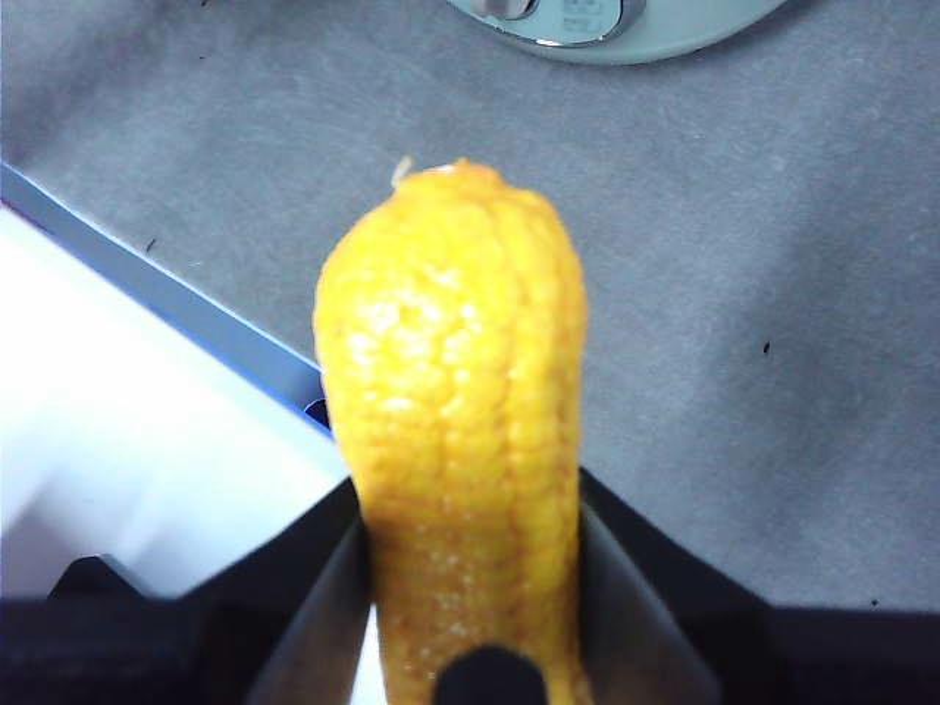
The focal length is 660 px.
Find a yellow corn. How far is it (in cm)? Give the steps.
Position in the image: (456, 426)
Edge pixels: (335, 435), (579, 431)
Apparent span = sqrt((579 - 335)^2 + (435 - 431)^2) = 244 px
Physical span: about 3.7 cm
Distance = focal length * physical span / apparent span = 660 * 3.7 / 244 = 10.0 cm
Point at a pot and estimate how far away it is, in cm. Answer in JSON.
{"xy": [617, 30], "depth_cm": 30.2}
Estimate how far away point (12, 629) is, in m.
0.054
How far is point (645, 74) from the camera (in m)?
0.362
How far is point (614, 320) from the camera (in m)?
0.344
